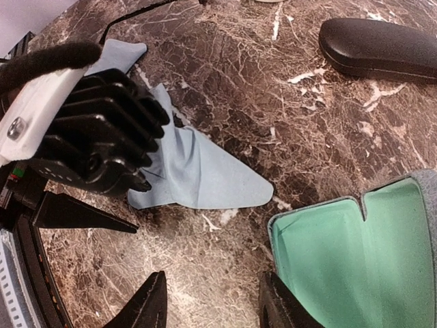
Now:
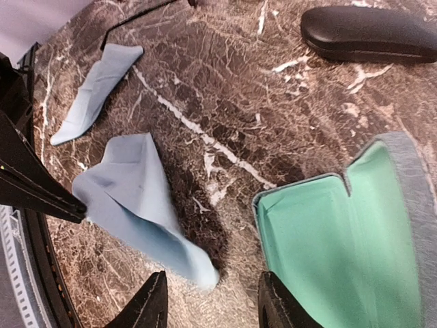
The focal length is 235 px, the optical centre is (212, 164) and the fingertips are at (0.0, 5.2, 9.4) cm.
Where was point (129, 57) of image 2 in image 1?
[131, 54]
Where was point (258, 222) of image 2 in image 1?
[273, 244]
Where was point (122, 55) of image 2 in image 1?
[124, 52]
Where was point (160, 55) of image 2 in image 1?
[166, 54]
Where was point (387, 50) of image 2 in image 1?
[405, 70]
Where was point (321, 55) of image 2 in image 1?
[339, 69]
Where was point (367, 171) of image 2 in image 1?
[386, 198]
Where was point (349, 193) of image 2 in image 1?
[365, 217]
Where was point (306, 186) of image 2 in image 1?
[321, 209]
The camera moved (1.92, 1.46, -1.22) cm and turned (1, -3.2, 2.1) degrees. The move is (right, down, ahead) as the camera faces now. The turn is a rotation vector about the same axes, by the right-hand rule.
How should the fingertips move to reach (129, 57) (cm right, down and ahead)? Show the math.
In image 1: (131, 54)
Lens distortion: too large to triangulate
Estimated depth ≈ 25.0 cm
Right of the camera ≈ -9.9 cm
Down from the camera ≈ -12.9 cm
Offset = (right, down, depth) - fingertips = (-9.9, -12.9, 25.0) - (0.0, 5.2, 9.4) = (-9.9, -18.1, 15.6) cm
Between the fingers? no
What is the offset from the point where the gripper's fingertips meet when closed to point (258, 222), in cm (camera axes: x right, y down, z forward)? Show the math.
In image 1: (273, 244)
Lens distortion: too large to triangulate
Estimated depth ≈ 15.7 cm
Right of the camera ≈ 3.2 cm
Down from the camera ≈ 4.0 cm
Offset = (right, down, depth) - fingertips = (3.2, 4.0, 15.7) - (0.0, 5.2, 9.4) = (3.2, -1.2, 6.3) cm
Between the fingers? no
